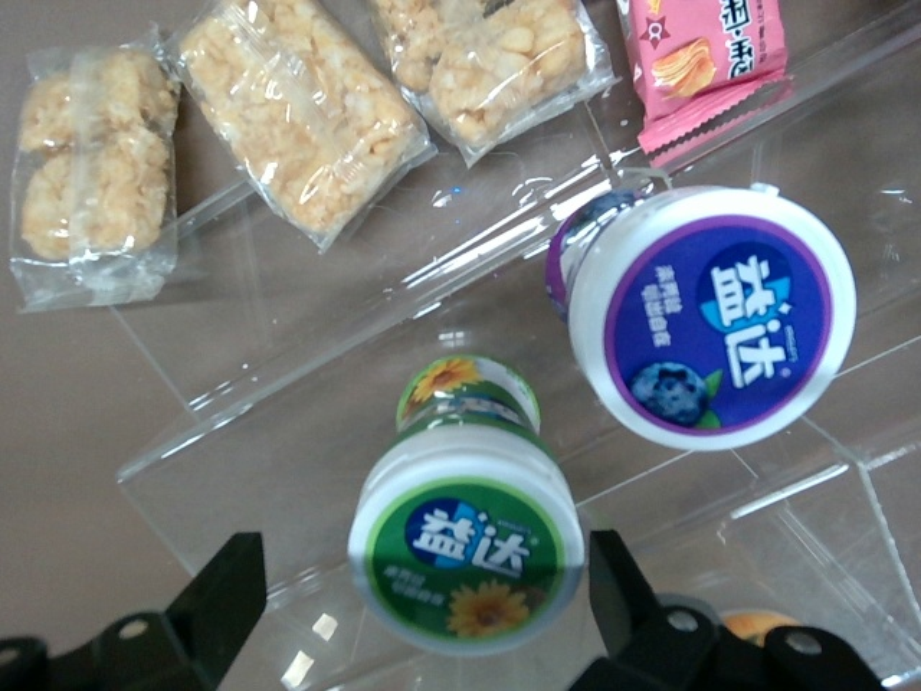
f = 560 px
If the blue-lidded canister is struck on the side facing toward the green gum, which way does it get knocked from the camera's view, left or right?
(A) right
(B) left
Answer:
A
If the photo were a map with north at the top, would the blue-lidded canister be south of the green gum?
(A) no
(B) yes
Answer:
A
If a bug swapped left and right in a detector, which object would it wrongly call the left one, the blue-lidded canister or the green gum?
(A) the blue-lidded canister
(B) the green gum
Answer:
A
